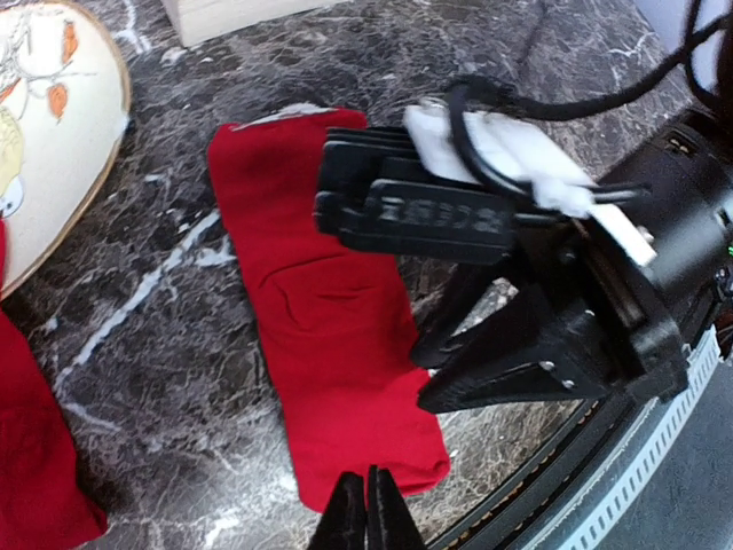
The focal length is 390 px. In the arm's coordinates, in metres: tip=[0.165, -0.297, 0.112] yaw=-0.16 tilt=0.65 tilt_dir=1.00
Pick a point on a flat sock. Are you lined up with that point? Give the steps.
Flat sock: at (333, 332)
Going straight down, the gripper lands at: (304, 416)
Offset right in the image ≈ 0.016 m
Offset up in the image ≈ 0.042 m
Image right, in the arm's axes = (cos(yaw), sin(yaw)) = (cos(-0.16), sin(-0.16)) = (0.987, -0.159)
Image up, in the arm's axes = (-sin(yaw), cos(yaw)) = (0.159, 0.987)
Move = offset right · image right + offset up · image up = 0.016 · (0.987, -0.159) + 0.042 · (0.159, 0.987) = (0.022, 0.039) m
New position = tip + move = (0.165, -0.297) + (0.022, 0.039) = (0.187, -0.258) m
Length of the move = √(0.022² + 0.039²) = 0.045 m
Lined up (within 0.02 m)? 0.045 ≥ 0.02, so no
